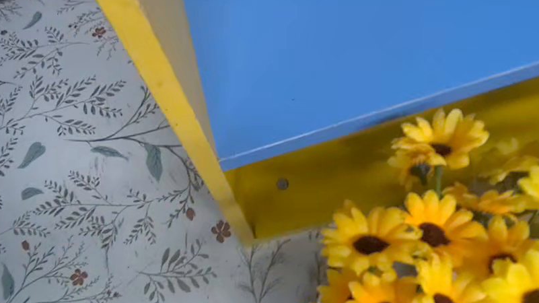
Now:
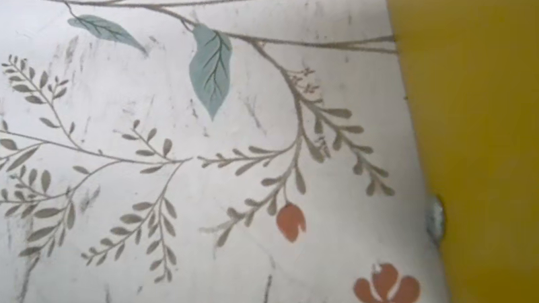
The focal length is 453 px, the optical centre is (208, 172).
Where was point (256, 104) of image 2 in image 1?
[173, 173]
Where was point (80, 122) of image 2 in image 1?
[109, 194]
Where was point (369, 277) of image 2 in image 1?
[215, 225]
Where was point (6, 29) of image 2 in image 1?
[64, 159]
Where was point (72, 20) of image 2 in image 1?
[92, 149]
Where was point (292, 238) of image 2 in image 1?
[191, 219]
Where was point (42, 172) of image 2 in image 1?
[99, 216]
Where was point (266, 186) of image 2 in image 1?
[180, 203]
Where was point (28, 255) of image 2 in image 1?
[104, 247]
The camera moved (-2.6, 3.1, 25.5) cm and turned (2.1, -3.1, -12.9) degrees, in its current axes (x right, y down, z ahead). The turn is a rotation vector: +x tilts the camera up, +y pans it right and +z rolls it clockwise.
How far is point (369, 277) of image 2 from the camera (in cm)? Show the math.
In image 1: (215, 225)
Lens distortion: small, but non-square pixels can throw off triangulation
Estimated depth ≈ 11.7 cm
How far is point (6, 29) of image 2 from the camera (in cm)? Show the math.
In image 1: (64, 159)
Lens distortion: small, but non-square pixels can throw off triangulation
Estimated depth ≈ 18.9 cm
